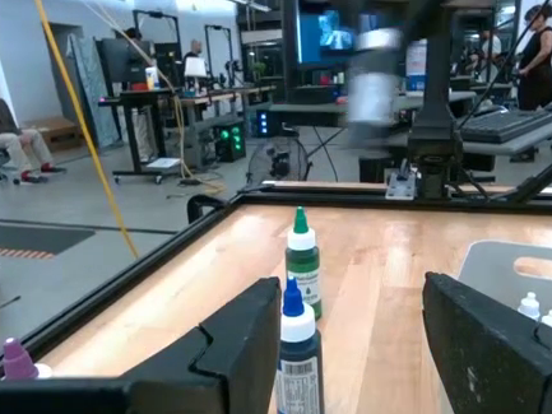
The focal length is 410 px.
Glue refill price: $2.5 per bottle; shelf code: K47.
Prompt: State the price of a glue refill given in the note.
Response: $2.5 per bottle

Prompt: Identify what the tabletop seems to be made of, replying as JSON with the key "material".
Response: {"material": "wood"}

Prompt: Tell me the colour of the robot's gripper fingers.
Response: The gripper fingers are black.

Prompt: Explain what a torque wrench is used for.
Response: A torque wrench is used to tighten bolts or nuts to a set torque.

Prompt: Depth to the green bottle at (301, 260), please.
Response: Its depth is about 40.8 centimetres.

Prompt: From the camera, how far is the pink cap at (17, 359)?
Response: Close to 23.4 centimetres.

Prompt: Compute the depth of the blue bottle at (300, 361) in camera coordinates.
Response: The depth is 27.3 centimetres.

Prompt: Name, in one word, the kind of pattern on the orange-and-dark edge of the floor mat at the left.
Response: Stripes

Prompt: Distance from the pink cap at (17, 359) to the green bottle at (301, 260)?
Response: It comes to 24.2 centimetres.

